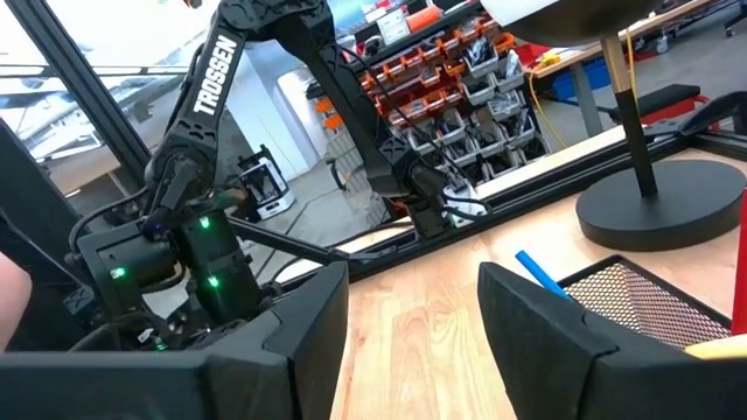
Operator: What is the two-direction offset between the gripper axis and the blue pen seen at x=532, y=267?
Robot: right by 3.5 inches; down by 2.4 inches
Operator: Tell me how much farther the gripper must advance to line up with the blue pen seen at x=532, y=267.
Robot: about 4.4 inches
